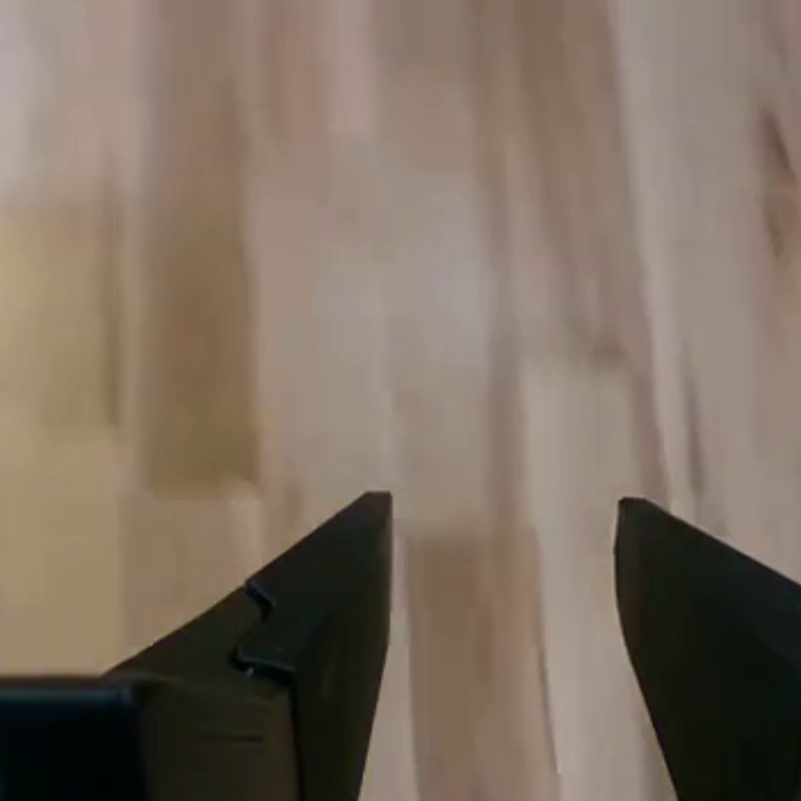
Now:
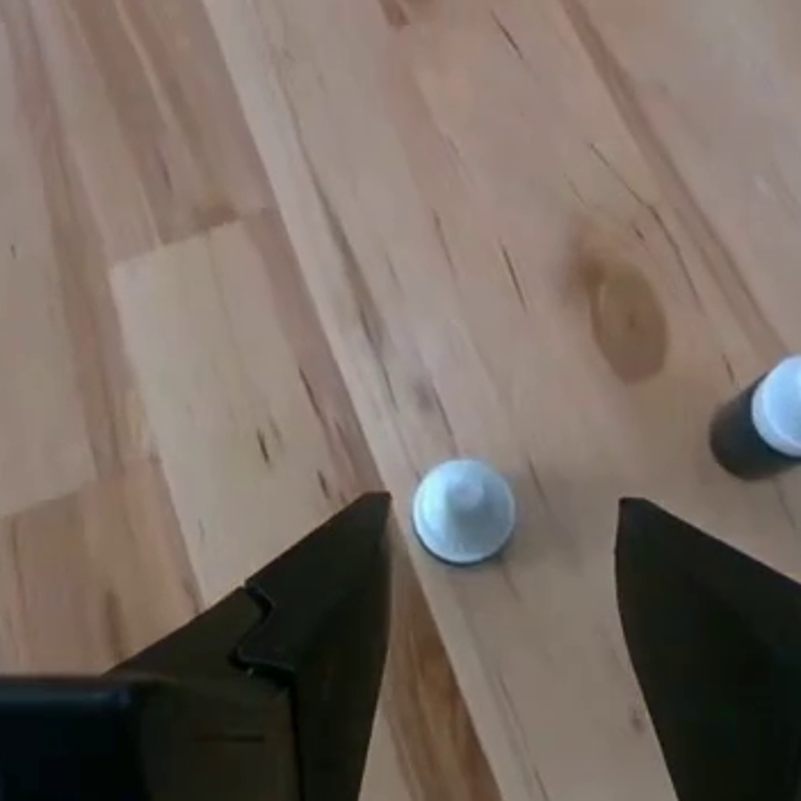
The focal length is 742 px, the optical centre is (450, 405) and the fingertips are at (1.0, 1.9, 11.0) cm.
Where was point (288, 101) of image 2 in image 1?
[679, 289]
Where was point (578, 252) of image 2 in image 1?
out of view
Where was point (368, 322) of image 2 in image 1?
[696, 470]
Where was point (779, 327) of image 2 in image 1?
out of view
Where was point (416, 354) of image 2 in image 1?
[722, 504]
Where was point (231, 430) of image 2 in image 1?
[587, 525]
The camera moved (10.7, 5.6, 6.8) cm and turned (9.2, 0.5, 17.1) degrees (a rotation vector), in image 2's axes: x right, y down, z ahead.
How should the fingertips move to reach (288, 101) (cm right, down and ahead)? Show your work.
In image 1: (679, 289)
Lens distortion: small
Without the rotation = (679, 289) rotated by (-9.2, -0.5, -17.1) degrees = (642, 348)
Disparity in x = 642 - 288 = 354 px
Pixels from centre = 642 - 450 = 192 px
Depth = (focal length × move right - pixels from centre × move ahead) / disparity = (742 × 10.7 - 192 × 6.8) / 354 = (7939.4 - 1305.6) / 354 = 6633.8 / 354 = 18.7 cm
Right of the camera = (x - centre x) × depth / focal length = (288 - 450) × 18.7 / 742 = -4.1 cm
Down from the camera = (y - centre y) × depth / focal length = (101 - 405) × 18.7 / 742 = -7.7 cm
From the fingertips = (right, down, depth) - fingertips = (-4.1, -7.7, 18.7) - (1.0, 1.9, 11.0) = (-5.1, -9.6, 7.7) cm
Is that point where the fingertips would close? no
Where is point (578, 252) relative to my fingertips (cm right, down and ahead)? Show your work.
In image 1: out of view, so can't triangulate
Depth ≈ 17.5 cm
Right of the camera = (x - centre x) × depth / focal length = (578 - 450) × 17.5 / 742 = 3.0 cm
Down from the camera = (y - centre y) × depth / focal length = (252 - 405) × 17.5 / 742 = -3.6 cm
From the fingertips = (right, down, depth) - fingertips = (3.0, -3.6, 17.5) - (1.0, 1.9, 11.0) = (2.0, -5.5, 6.5) cm
Is that point where the fingertips would close? no
